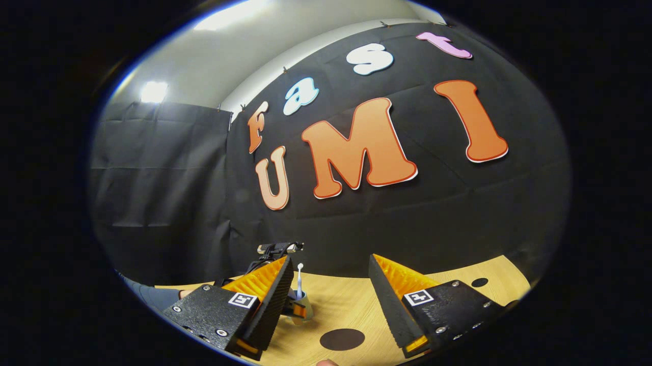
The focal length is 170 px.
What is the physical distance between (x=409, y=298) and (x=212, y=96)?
2184 millimetres

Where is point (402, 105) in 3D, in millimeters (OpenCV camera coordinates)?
(217, -270, 382)

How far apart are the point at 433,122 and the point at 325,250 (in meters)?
0.589

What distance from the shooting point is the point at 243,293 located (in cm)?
7.3

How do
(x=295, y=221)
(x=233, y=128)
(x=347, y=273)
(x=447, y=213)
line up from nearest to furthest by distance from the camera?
(x=447, y=213) → (x=347, y=273) → (x=295, y=221) → (x=233, y=128)

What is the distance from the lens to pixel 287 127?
0.662 metres

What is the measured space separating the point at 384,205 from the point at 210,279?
3.620ft

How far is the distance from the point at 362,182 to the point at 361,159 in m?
0.076

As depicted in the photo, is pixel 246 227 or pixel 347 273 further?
pixel 246 227

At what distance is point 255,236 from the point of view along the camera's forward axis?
2.421 feet

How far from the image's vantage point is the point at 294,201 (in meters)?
0.627

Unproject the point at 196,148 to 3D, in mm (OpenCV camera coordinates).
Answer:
(-835, -281, 766)

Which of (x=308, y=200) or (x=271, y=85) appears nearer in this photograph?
(x=308, y=200)

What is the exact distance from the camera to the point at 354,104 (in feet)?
1.550

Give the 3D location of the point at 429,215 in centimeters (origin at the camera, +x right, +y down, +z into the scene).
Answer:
(26.9, 8.5, 36.5)

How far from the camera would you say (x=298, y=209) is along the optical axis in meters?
0.617

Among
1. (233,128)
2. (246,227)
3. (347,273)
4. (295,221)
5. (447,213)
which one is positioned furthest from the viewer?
(233,128)

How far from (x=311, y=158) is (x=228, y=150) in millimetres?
701

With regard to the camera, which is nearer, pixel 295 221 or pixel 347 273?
pixel 347 273

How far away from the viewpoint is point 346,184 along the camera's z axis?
0.498 metres

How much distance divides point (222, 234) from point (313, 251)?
1.846 ft

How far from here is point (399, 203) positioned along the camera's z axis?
411 mm

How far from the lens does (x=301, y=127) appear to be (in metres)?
0.610
